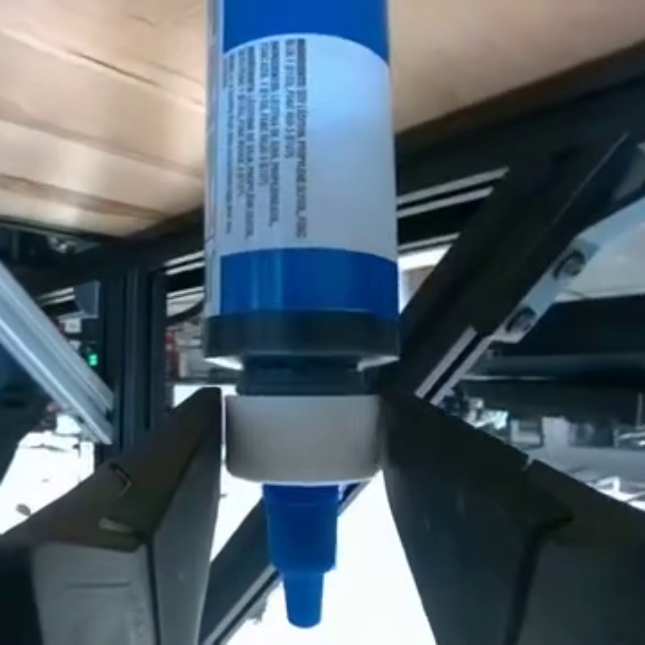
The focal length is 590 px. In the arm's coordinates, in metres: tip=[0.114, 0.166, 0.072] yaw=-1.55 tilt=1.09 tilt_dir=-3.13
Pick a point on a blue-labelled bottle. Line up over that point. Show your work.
Blue-labelled bottle: pixel (298, 180)
Spot straight below the gripper: (311, 4)
Offset right in the image ≈ -0.005 m
Offset up in the image ≈ 0.020 m (measured parallel to the ground, though from here the point appears below the landing spot)
Image right, in the arm's axes = (cos(yaw), sin(yaw)) = (cos(-1.55), sin(-1.55)) = (0.021, -1.000)
Image up, in the arm's axes = (-sin(yaw), cos(yaw)) = (1.000, 0.021)
Move = offset right × image right + offset up × image up = -0.005 × (0.021, -1.000) + 0.020 × (1.000, 0.021) = (0.020, 0.005) m
Target = tip + move = (0.114, 0.166) + (0.020, 0.005) = (0.134, 0.171) m
Length of the move = √(0.020² + 0.005²) = 0.021 m
Lined up to begin with (within 0.02 m)? 0.021 ≥ 0.02, so no
